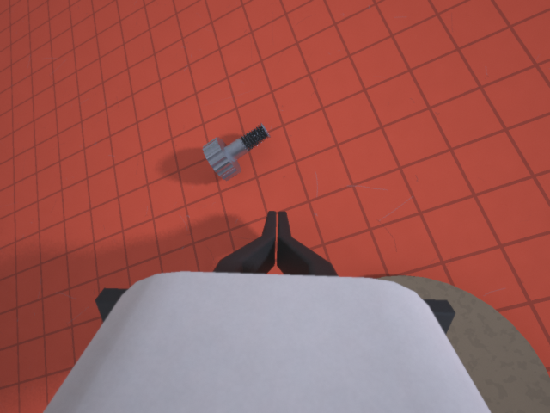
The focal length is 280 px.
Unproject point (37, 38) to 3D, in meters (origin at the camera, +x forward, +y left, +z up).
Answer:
(0.263, 0.221, 0.157)

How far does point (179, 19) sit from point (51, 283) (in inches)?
8.43

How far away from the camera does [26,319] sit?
0.200 m

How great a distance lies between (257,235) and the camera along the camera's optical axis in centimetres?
16.2

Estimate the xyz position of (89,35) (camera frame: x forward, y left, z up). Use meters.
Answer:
(0.241, 0.158, 0.146)

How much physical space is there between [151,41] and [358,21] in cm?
15.4

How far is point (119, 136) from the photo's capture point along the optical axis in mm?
208

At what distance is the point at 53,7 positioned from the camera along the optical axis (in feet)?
0.870

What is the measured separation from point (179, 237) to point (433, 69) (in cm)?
17.4

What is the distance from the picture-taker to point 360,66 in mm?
163

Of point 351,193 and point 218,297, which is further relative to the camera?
point 351,193

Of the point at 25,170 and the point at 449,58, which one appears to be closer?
the point at 449,58

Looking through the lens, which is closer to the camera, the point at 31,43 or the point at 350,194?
the point at 350,194

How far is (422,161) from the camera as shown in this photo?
14.3 centimetres

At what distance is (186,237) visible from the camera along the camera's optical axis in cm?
17.5

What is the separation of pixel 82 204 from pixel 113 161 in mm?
39

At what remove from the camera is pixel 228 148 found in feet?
0.521
